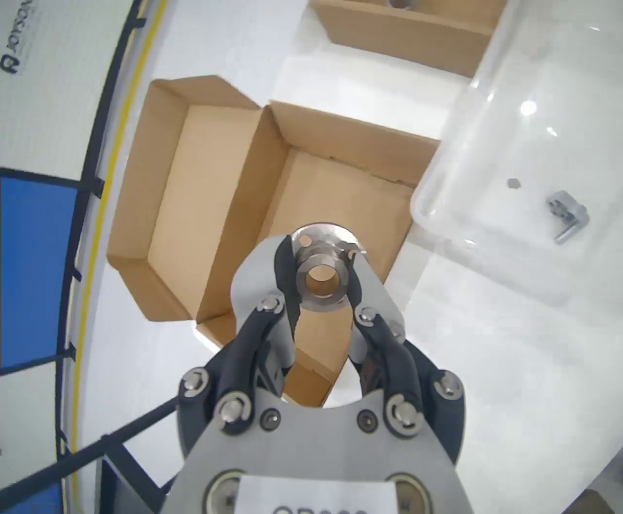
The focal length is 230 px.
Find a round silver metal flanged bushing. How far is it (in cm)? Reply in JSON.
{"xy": [323, 248], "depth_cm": 13.2}
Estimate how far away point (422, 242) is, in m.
0.27
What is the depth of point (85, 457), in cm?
28.5
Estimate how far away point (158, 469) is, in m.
1.29
